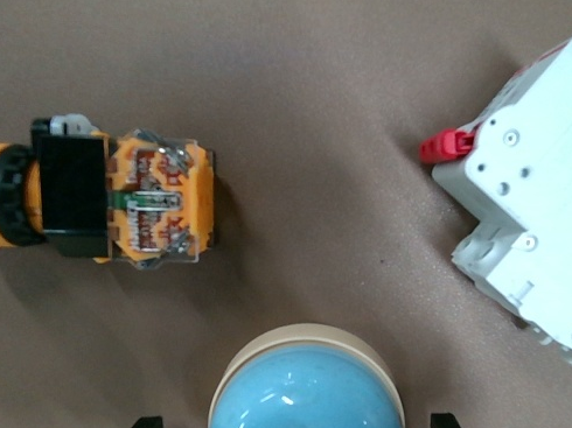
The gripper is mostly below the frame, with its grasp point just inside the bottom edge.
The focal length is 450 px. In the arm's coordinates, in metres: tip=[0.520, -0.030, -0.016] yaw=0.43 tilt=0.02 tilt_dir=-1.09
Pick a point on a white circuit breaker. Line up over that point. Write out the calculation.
White circuit breaker: pixel (569, 198)
Spot straight below the gripper: (297, 422)
Offset right in the image ≈ 0.072 m
Offset up in the image ≈ 0.080 m
Image right, in the arm's axes = (cos(yaw), sin(yaw)) = (cos(0.43), sin(0.43)) = (0.909, 0.417)
Image up, in the arm's axes = (-sin(yaw), cos(yaw)) = (-0.417, 0.909)
Move = offset right · image right + offset up · image up = 0.072 · (0.909, 0.417) + 0.080 · (-0.417, 0.909) = (0.032, 0.103) m
Goal = tip + move = (0.520, -0.030) + (0.032, 0.103) = (0.552, 0.073) m
Length of the move = √(0.032² + 0.103²) = 0.108 m
Lined up before moving (within 0.02 m)? 0.108 ≥ 0.02, so no
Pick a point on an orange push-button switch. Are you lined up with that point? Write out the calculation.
Orange push-button switch: pixel (91, 198)
Spot straight below the gripper: (297, 422)
Offset right in the image ≈ -0.048 m
Offset up in the image ≈ 0.083 m
Image right, in the arm's axes = (cos(yaw), sin(yaw)) = (cos(0.43), sin(0.43)) = (0.909, 0.417)
Image up, in the arm's axes = (-sin(yaw), cos(yaw)) = (-0.417, 0.909)
Move = offset right · image right + offset up · image up = -0.048 · (0.909, 0.417) + 0.083 · (-0.417, 0.909) = (-0.078, 0.055) m
Goal = tip + move = (0.520, -0.030) + (-0.078, 0.055) = (0.442, 0.025) m
Length of the move = √((-0.078)² + 0.055²) = 0.095 m
Lined up (within 0.02 m)? 0.095 ≥ 0.02, so no
